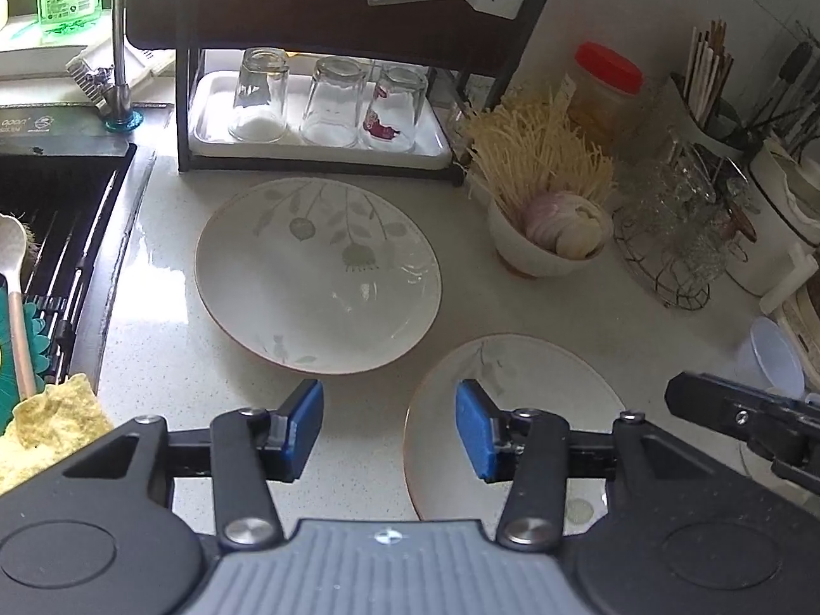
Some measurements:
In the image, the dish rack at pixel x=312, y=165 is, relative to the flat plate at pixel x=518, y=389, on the left.
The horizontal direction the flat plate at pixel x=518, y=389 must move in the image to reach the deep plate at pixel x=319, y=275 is left.
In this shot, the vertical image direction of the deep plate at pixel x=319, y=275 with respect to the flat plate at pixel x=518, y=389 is up.
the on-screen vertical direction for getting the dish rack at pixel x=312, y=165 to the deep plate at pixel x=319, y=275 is down
